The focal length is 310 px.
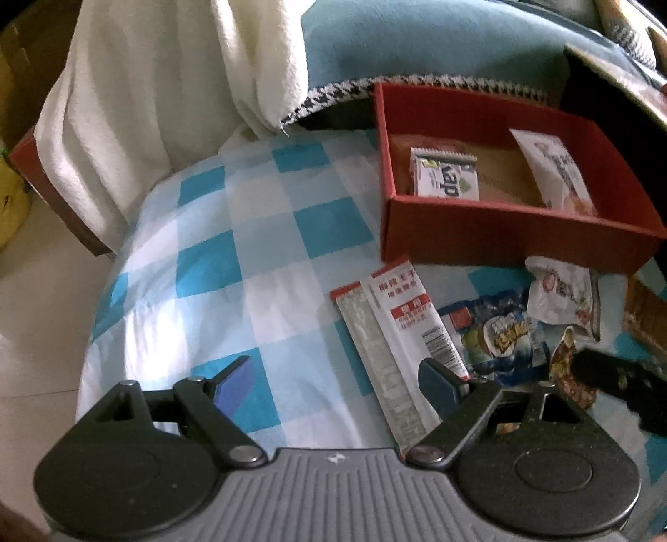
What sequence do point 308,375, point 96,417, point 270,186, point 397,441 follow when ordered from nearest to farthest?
point 96,417
point 397,441
point 308,375
point 270,186

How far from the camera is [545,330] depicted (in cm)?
19.8

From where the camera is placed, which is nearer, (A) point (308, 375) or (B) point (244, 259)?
(A) point (308, 375)

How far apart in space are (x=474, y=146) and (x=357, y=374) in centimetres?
28.6

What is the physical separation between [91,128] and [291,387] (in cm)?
34.8

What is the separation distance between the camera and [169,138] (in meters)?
0.296

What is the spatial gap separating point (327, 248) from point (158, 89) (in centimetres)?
24.9

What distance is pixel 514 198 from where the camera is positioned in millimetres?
264

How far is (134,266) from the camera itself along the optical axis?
24.8cm

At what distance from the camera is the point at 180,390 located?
86mm

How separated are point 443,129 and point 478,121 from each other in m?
0.043

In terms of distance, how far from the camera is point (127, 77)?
21.2 cm

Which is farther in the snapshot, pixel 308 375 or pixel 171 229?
pixel 171 229

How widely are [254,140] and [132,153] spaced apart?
15.5 cm

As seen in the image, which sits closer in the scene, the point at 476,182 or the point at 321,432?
the point at 321,432

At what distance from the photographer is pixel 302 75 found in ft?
0.754

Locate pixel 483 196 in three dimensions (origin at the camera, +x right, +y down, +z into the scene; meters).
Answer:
(0.147, -0.088, 0.267)

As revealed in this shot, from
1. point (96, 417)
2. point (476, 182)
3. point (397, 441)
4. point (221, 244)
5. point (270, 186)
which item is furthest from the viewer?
point (270, 186)

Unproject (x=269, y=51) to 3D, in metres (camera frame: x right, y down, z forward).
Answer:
(-0.055, -0.206, 0.210)

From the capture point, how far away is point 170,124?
0.281 metres

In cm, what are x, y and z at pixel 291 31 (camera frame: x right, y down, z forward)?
(-3.5, -21.9, 19.6)

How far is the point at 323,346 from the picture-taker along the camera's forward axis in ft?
0.684

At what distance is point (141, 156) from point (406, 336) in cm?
35.7
